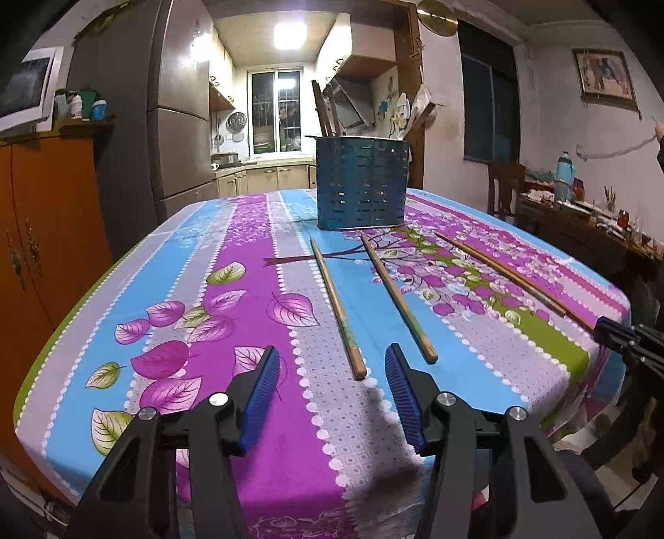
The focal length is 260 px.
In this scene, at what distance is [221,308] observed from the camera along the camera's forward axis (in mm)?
199

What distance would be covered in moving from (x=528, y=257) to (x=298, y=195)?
55.2 cm

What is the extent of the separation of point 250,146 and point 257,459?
3.687 meters

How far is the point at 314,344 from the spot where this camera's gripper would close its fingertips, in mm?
36

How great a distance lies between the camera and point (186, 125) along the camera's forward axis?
80.0 centimetres

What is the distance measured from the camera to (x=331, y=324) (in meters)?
0.183

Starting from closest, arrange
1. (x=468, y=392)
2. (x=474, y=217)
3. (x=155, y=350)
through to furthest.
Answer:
(x=468, y=392) < (x=155, y=350) < (x=474, y=217)

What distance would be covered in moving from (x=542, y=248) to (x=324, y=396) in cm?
45.6

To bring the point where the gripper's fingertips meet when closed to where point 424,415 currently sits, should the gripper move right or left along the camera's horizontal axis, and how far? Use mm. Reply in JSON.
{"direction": "right", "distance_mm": 29}

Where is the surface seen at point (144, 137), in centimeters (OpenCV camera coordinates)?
(-65.1, -50.7, 60.2)

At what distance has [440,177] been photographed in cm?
153.5

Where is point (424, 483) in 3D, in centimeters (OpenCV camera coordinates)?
(4.1, 8.7, 8.0)

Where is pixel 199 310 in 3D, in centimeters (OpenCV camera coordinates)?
(-11.1, 2.4, 19.6)

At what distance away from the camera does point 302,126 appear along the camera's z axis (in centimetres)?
314.1

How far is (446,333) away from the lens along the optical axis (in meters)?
0.170

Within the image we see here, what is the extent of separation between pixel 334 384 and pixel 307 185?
315.2 centimetres

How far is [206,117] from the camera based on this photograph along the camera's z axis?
99.0 centimetres

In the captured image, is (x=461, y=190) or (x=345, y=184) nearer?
(x=345, y=184)

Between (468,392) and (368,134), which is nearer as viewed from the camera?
(468,392)

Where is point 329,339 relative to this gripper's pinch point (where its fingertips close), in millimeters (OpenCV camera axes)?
(-1, 3, 38)

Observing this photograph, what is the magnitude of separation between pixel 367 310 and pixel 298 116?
12.420 ft

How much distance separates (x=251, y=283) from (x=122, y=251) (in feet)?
3.051

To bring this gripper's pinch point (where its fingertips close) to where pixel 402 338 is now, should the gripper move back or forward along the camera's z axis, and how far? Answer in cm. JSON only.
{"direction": "forward", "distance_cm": 3.7}

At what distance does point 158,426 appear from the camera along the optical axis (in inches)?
2.26

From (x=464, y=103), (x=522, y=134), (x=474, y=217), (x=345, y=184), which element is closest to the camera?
(x=345, y=184)

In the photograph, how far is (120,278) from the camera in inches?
9.88

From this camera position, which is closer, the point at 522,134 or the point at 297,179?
the point at 522,134
